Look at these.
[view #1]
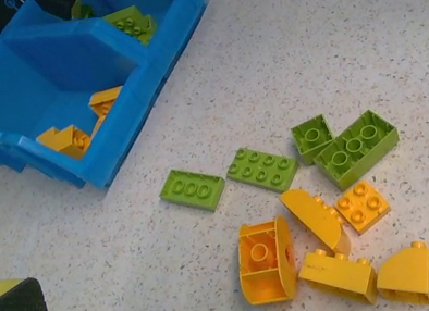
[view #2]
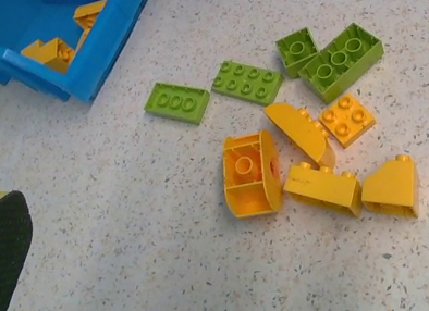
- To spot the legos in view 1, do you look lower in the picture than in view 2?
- yes
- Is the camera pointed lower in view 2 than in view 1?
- yes
